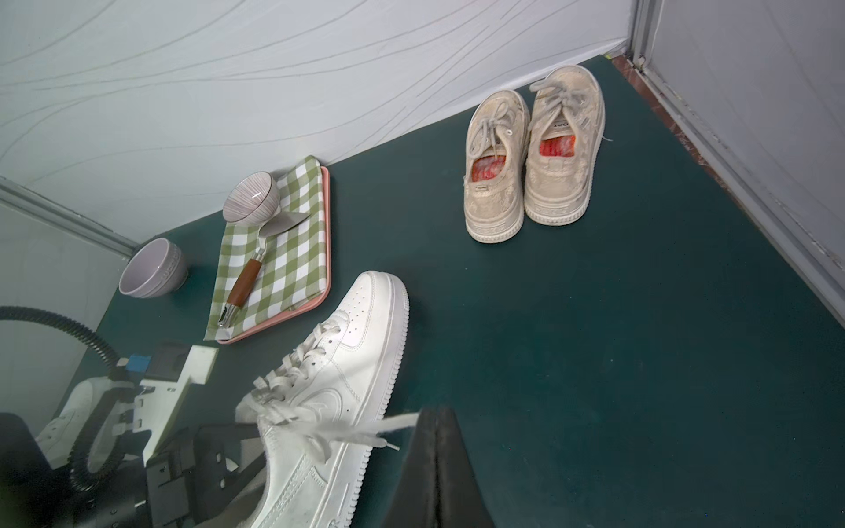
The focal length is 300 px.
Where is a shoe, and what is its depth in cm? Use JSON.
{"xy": [567, 116], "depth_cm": 36.1}
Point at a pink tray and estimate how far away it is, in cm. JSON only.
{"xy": [315, 301], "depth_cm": 44.6}
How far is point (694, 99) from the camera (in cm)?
39.8
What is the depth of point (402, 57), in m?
0.496
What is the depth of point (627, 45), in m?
0.503
